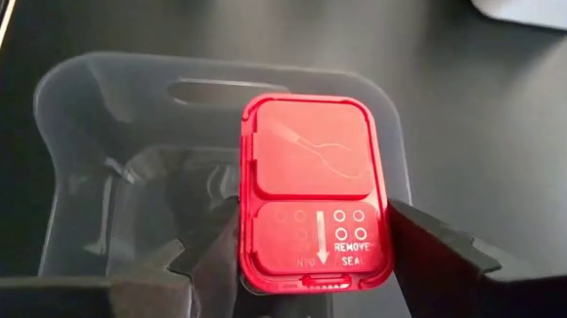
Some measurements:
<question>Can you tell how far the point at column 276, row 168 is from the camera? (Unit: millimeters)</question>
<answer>It's roughly 98 millimeters from the lens.</answer>
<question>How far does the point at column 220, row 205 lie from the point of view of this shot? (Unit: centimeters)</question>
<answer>9.9 centimeters or so.</answer>
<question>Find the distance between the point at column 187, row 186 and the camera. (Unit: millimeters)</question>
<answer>183 millimeters, roughly.</answer>
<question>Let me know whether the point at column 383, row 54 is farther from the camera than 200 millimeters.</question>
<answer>Yes.</answer>
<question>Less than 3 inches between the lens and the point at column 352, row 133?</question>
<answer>No.</answer>
